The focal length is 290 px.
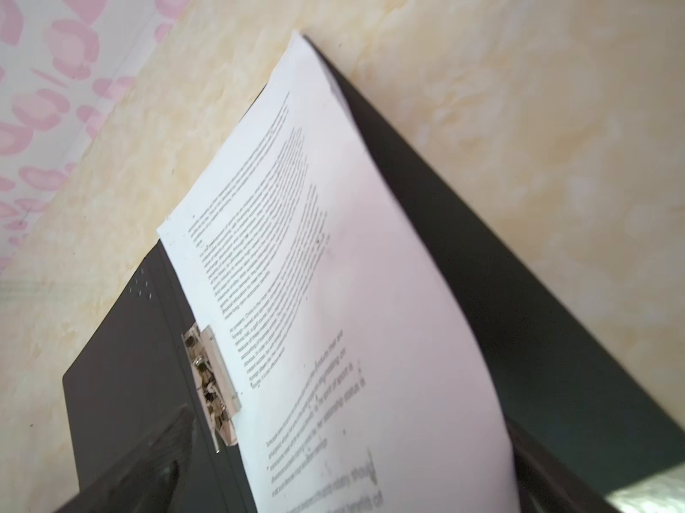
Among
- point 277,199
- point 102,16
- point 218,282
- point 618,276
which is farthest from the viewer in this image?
point 102,16

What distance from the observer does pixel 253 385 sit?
210 mm

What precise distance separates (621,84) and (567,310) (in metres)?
0.096

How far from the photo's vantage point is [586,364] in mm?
124

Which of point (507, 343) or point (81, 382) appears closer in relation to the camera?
point (507, 343)

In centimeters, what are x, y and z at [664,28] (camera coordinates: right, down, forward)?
(13.4, -9.0, 12.5)

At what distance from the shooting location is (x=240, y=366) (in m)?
0.218

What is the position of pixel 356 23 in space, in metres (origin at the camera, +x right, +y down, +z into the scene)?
(0.010, -0.153, 0.201)

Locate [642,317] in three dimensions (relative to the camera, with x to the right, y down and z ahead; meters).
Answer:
(0.119, 0.023, 0.118)

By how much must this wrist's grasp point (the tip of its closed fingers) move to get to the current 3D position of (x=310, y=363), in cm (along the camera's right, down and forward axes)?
(-1.6, 1.2, 8.4)

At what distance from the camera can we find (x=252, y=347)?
21.5 centimetres

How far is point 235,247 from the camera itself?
237mm

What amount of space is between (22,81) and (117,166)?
0.156 meters

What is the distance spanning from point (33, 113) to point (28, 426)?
17.04 inches

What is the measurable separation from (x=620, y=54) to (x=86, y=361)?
1.744 ft

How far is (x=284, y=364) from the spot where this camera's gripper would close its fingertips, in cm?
10.9

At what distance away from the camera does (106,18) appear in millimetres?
333

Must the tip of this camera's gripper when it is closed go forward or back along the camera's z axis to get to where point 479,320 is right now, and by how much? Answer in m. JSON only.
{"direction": "forward", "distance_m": 0.051}

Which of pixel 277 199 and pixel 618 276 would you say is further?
pixel 277 199

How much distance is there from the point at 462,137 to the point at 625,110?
6.5 cm

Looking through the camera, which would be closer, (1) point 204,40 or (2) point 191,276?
(2) point 191,276

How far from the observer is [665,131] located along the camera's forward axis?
12.1 cm

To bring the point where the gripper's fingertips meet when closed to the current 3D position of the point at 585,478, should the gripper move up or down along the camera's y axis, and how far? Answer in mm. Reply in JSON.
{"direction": "down", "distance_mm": 34}

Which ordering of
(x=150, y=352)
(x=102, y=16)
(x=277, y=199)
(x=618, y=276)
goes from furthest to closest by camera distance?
(x=102, y=16), (x=150, y=352), (x=277, y=199), (x=618, y=276)

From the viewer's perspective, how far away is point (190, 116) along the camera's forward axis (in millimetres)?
291

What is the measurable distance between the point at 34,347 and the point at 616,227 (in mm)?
699

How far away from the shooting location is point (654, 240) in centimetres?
11.9
